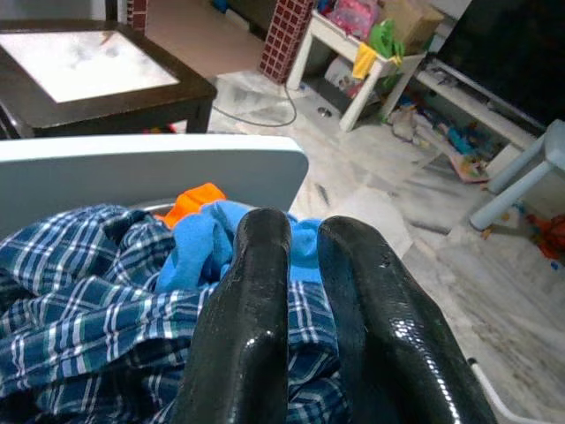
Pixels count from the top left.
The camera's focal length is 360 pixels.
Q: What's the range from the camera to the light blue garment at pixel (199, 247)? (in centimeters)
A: 21.2 cm.
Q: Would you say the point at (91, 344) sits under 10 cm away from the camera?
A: No.
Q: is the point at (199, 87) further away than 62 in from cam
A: No.
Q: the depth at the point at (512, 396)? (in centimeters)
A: 108.8 cm.
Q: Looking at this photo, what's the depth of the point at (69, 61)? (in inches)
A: 30.1 in.
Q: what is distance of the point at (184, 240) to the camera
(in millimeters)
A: 213 mm.
